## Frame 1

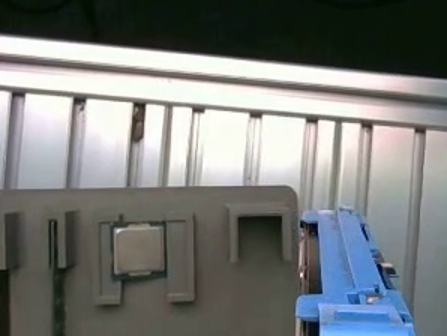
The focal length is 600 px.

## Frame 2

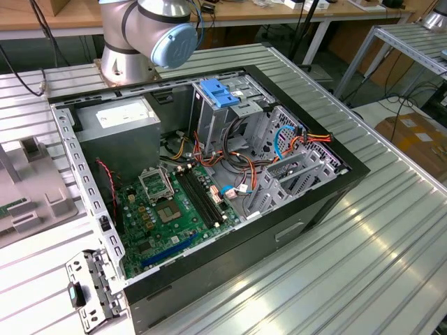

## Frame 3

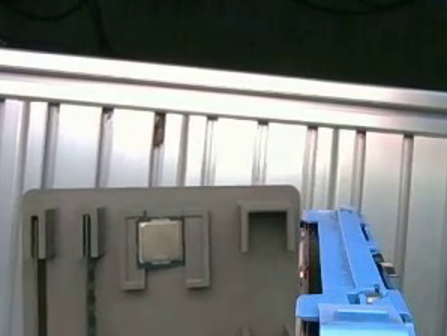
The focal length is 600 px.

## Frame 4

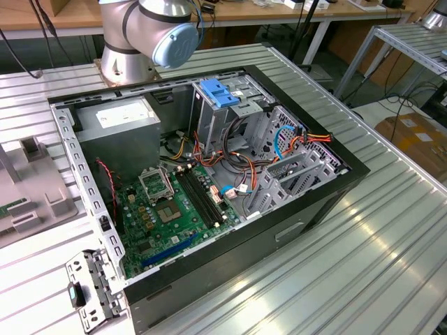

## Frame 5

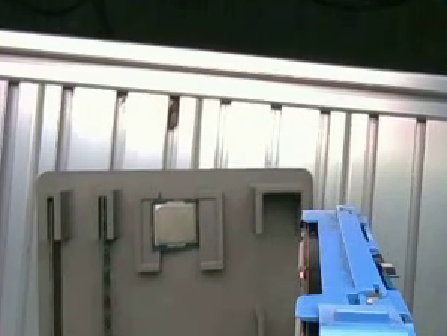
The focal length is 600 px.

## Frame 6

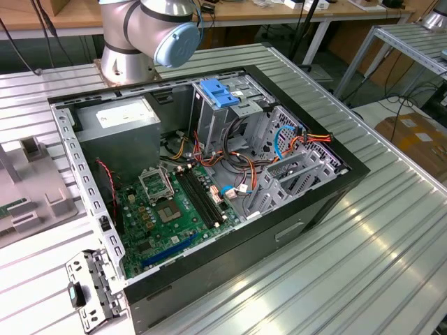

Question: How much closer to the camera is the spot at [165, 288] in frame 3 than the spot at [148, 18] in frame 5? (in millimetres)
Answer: 856 mm

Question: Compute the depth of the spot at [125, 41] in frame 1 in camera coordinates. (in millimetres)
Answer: 1266 mm

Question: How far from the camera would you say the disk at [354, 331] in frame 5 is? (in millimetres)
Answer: 107 mm

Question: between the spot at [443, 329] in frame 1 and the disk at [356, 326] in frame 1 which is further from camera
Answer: the spot at [443, 329] in frame 1

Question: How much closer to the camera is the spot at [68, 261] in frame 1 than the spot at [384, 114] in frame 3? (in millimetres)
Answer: 78 mm

